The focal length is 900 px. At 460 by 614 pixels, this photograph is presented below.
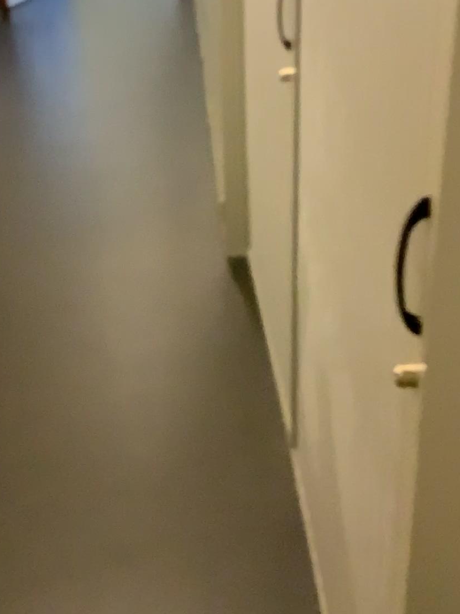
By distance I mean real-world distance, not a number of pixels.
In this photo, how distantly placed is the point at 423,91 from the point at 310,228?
2.36 ft

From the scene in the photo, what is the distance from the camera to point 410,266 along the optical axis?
925mm

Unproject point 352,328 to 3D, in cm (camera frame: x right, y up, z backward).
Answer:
(17, -3, -127)

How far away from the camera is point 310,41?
4.62 ft

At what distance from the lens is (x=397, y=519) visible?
113cm

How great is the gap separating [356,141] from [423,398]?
0.38 meters

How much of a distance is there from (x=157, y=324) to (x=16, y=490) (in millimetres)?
767

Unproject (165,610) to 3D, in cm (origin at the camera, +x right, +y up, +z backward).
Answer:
(-13, -61, -188)

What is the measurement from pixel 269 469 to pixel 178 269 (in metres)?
0.99

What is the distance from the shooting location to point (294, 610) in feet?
6.19

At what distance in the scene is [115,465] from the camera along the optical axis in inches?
88.2

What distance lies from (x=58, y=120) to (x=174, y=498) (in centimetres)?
265

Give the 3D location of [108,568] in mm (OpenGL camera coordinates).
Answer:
(-262, -555, -1970)

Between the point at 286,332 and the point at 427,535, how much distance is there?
2.97ft

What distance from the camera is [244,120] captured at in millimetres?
2823

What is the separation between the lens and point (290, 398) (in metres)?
1.90

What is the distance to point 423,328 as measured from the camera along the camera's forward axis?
873mm

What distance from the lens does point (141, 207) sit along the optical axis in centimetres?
345
